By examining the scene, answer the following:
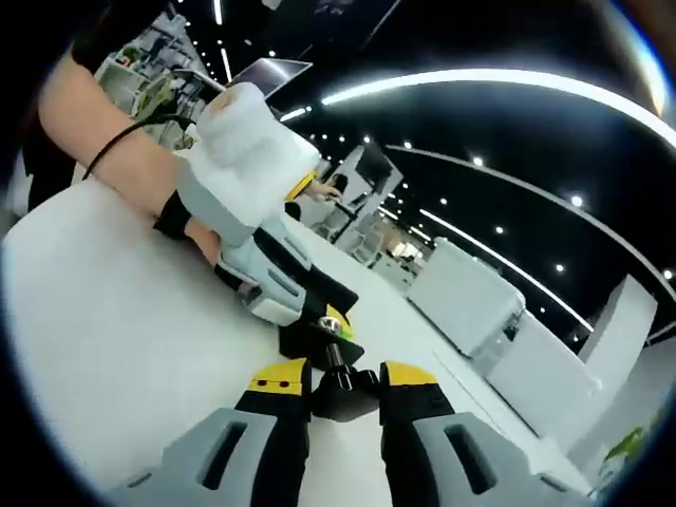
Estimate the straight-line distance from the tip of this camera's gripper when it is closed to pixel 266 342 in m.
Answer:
0.068

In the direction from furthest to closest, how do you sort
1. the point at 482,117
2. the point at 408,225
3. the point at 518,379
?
1. the point at 408,225
2. the point at 482,117
3. the point at 518,379

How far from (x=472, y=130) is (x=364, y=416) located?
332.6cm

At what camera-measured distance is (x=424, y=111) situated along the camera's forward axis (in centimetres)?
269.5

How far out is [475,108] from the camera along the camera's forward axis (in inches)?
77.26

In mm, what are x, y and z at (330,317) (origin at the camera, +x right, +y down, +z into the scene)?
(-12, 45, 154)

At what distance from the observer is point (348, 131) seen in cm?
469.9

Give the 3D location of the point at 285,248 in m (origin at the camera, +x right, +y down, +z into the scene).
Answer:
(-0.047, -0.004, 0.166)

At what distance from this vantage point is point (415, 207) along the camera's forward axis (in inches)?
194.48

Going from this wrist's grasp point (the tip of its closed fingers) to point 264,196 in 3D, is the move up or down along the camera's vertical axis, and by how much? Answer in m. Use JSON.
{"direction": "up", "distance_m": 0.085}

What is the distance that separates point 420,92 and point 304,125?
300.2 centimetres

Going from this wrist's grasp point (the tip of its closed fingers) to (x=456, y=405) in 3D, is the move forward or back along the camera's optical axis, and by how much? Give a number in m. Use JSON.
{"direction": "forward", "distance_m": 0.112}

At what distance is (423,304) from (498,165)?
2957mm

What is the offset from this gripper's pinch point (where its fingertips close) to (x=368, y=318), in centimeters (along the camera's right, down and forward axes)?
(2.1, 4.4, 20.9)

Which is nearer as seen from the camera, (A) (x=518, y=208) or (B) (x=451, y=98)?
(B) (x=451, y=98)

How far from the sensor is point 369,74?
2440 millimetres

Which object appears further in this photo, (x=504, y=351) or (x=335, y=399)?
(x=504, y=351)

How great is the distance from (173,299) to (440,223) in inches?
206.25

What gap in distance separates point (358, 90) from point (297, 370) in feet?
11.966

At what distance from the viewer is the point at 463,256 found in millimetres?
724

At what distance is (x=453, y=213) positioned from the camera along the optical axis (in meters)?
4.695

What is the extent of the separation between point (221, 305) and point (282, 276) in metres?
0.049

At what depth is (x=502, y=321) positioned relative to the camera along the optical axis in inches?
22.83

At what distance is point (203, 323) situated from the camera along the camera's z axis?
107 mm

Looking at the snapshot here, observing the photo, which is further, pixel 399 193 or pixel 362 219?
pixel 399 193

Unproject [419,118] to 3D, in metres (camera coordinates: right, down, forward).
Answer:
(1.146, -2.156, 2.929)

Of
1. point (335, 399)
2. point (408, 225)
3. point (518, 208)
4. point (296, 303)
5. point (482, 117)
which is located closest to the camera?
point (335, 399)
